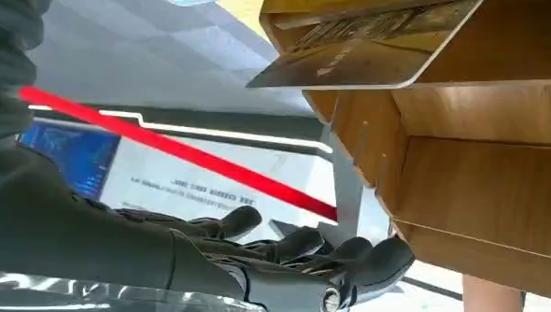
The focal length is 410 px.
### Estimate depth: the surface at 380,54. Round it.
Approximately 0.10 m

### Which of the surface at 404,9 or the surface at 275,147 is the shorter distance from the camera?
The surface at 404,9

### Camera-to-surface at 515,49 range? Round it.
Approximately 0.12 m

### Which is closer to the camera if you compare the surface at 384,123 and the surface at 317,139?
The surface at 384,123

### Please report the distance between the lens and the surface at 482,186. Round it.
Approximately 0.21 m

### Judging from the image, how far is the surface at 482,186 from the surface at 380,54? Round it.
Approximately 0.14 m

